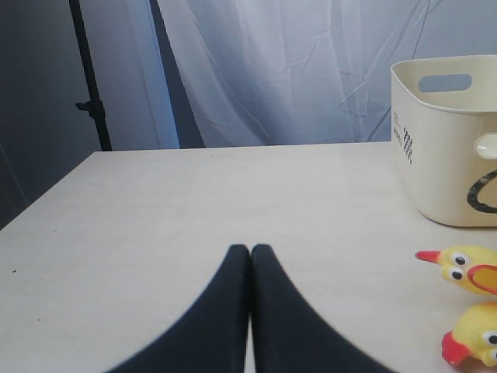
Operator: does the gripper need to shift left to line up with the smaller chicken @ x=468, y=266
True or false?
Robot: False
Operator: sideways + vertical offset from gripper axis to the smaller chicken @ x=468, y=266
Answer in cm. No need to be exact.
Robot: Aligning the claw with the smaller chicken @ x=468, y=266 in the tool frame takes 16 cm to the right and 10 cm down.
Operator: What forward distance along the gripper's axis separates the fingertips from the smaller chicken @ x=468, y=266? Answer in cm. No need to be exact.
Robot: Along the gripper's pointing direction, the smaller chicken @ x=468, y=266 lies ahead of the fingertips by 14 cm.
